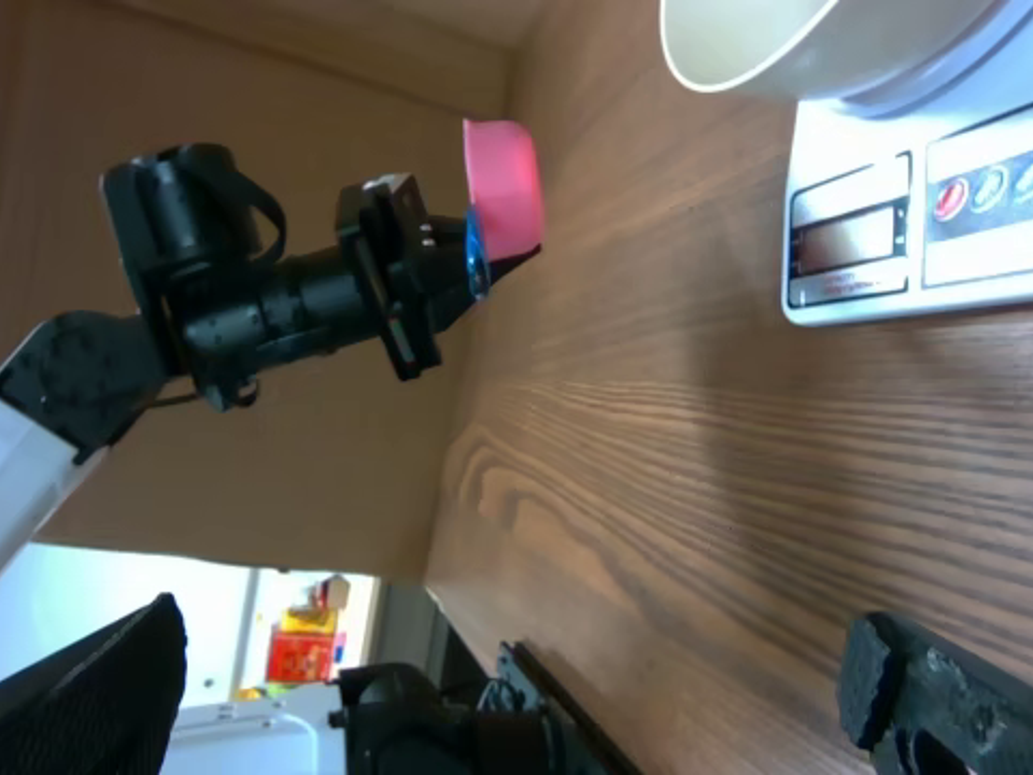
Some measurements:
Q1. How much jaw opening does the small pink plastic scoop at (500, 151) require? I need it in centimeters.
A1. 3.6 cm

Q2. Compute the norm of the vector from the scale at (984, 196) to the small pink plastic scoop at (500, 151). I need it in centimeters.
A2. 20.8 cm

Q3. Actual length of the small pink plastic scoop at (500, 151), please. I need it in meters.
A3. 0.068 m

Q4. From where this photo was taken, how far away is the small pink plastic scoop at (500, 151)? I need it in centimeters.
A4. 34.6 cm

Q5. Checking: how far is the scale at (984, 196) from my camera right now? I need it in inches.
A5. 9.3 in

